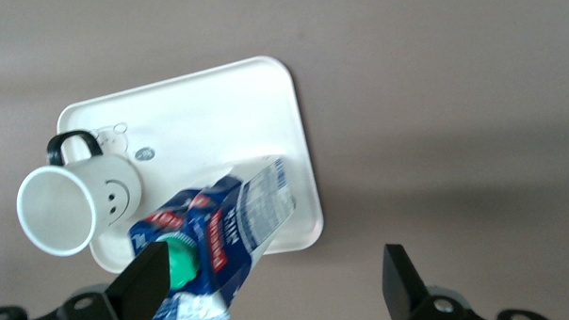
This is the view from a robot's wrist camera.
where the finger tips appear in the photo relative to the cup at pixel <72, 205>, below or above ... below
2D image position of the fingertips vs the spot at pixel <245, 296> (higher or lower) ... higher
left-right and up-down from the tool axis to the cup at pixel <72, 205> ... left: 10 inches / down: 3 inches
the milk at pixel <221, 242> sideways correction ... left: 2 inches
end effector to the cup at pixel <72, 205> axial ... 11 inches
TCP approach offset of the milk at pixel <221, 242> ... 4 inches
